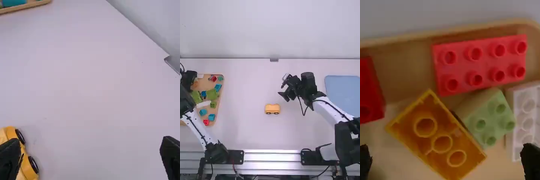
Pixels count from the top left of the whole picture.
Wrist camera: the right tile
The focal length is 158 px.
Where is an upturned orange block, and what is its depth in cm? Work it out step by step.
Pixel: (438, 136)
Endpoints: (419, 157), (458, 121)
Apparent size = sqrt((458 - 419)^2 + (157 - 121)^2) = 53 px
Real size: about 3.2 cm
Depth = focal length * real size / apparent size = 158 * 3.2 / 53 = 9.5 cm
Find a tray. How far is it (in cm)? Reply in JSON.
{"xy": [406, 58], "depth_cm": 9.7}
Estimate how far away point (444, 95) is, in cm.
10.1
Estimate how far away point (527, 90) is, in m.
0.117
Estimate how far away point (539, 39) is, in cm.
11.7
